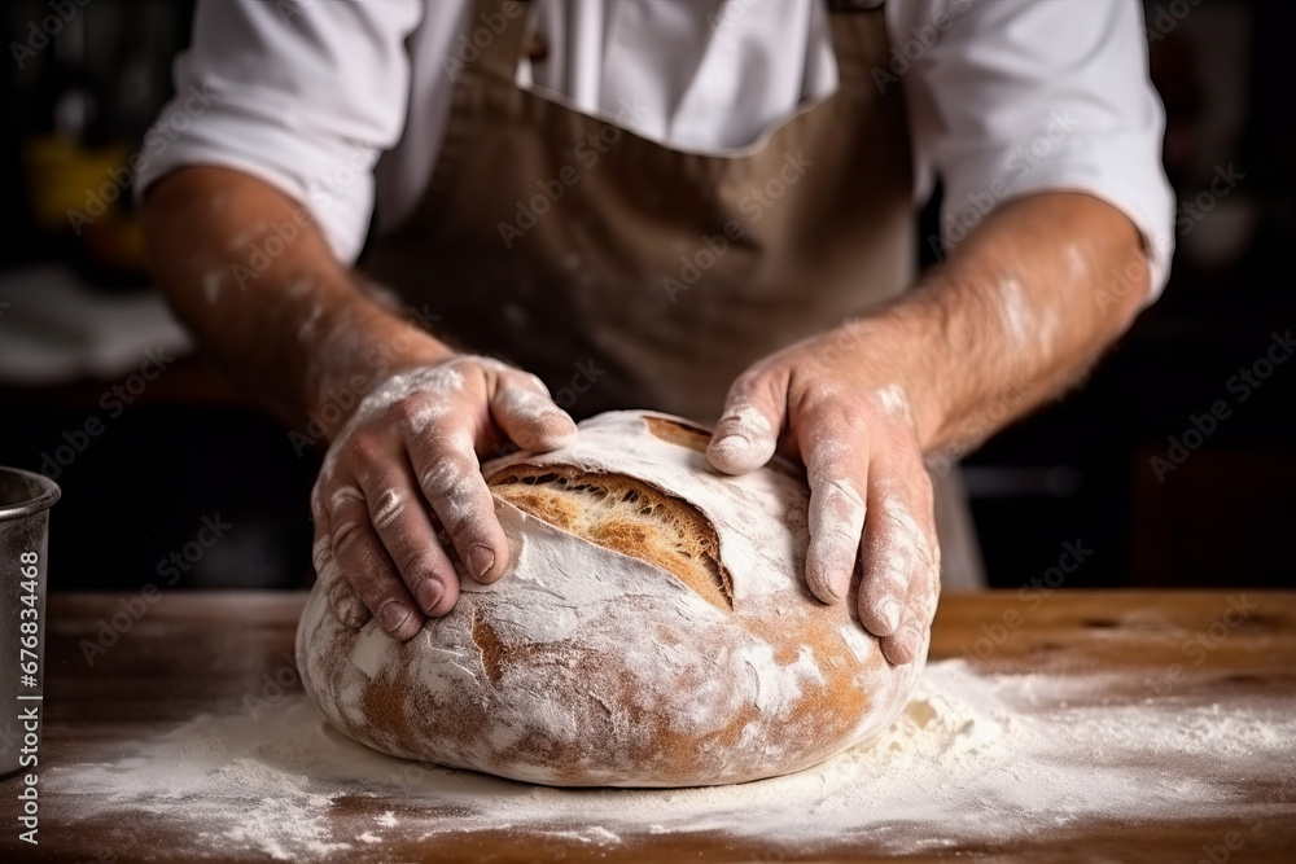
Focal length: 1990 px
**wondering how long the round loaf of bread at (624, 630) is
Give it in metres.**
0.305 m

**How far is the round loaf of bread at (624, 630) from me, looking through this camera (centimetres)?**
96.1 cm

